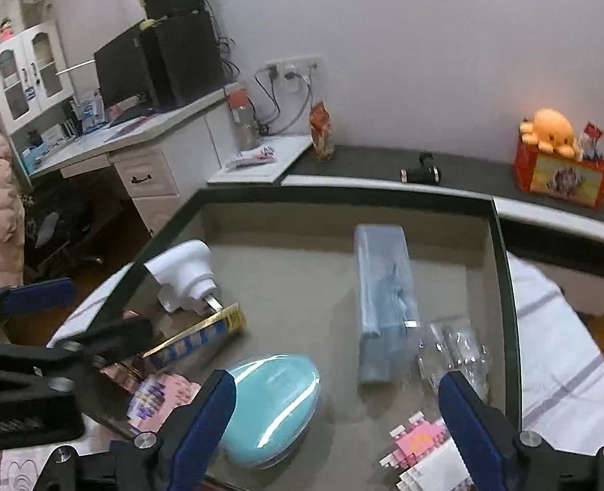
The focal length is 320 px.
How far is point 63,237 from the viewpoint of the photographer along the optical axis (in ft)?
4.745

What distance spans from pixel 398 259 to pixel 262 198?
0.162 meters

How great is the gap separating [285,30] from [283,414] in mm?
1298

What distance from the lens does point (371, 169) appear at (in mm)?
1063

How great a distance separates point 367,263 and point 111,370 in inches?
7.22

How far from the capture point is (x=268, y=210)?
0.992 ft

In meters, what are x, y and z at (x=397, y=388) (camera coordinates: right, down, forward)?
(0.058, 0.086, 0.175)

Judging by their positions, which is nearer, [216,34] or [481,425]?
[481,425]

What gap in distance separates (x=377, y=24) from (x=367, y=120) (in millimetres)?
394

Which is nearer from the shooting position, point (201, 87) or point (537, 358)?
point (537, 358)

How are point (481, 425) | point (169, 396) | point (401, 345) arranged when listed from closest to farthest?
point (481, 425)
point (401, 345)
point (169, 396)

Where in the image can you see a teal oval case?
(271, 410)

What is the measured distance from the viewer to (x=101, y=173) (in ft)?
6.935

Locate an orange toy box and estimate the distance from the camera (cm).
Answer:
[562,171], 73.7 cm

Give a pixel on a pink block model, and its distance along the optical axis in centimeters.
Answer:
(160,397), 17.4 centimeters

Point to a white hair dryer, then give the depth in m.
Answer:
(183,272), 0.240 m

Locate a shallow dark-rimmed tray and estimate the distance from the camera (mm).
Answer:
[508, 301], 152 mm

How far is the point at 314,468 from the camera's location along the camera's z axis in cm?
14.7

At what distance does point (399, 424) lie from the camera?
157mm

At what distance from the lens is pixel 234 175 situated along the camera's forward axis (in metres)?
1.149

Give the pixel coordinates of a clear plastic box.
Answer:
[386, 301]

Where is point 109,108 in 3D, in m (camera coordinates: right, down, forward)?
(-1.200, -0.890, 1.603)

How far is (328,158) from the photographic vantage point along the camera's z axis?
1177 millimetres
